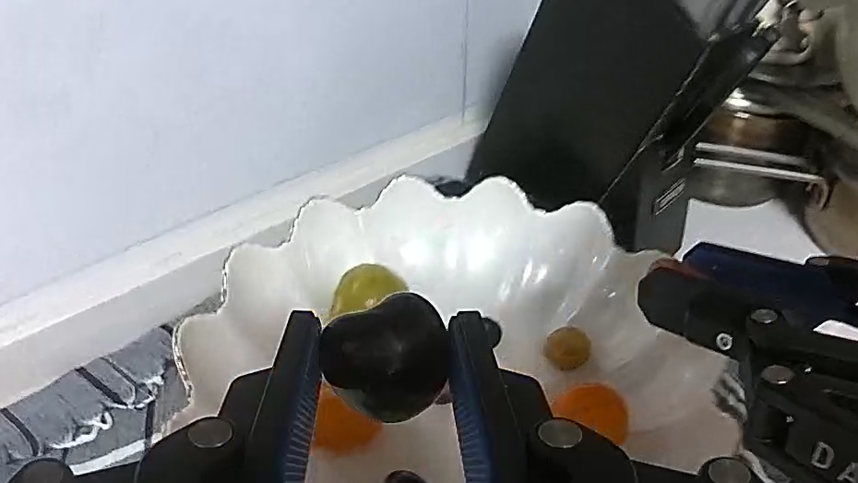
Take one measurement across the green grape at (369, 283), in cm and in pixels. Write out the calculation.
Real span ≈ 4.0 cm
Endpoints: (331, 301), (395, 272)
Span in the image = √((395 − 331)² + (301 − 272)²) = 70 px
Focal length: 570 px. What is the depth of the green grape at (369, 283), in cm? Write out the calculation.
Distance from the camera = focal length × real span ÷ span in the image = 570 × 4.0 ÷ 70 = 32.6 cm
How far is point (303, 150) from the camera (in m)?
0.393
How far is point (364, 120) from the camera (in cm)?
41.6
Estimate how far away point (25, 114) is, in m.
0.262
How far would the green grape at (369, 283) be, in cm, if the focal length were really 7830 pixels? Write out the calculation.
Distance from the camera = focal length × real span ÷ span in the image = 7830 × 4.0 ÷ 70 = 447.4 cm
